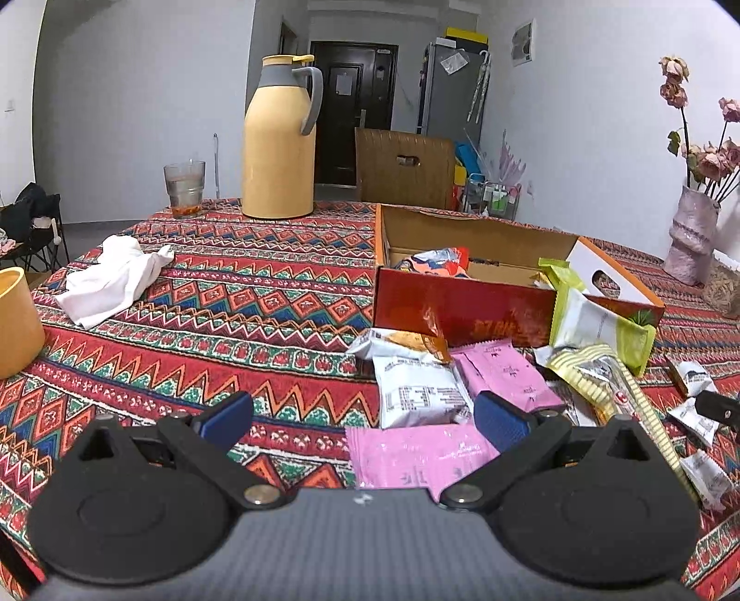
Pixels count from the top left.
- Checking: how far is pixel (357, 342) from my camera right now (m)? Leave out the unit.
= 0.265
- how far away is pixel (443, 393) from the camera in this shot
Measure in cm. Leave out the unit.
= 21.2
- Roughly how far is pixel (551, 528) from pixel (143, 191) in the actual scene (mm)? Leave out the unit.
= 3400
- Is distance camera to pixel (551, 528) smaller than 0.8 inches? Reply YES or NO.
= NO.
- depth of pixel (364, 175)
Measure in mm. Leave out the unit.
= 1147
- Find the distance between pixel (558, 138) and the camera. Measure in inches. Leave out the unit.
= 56.8
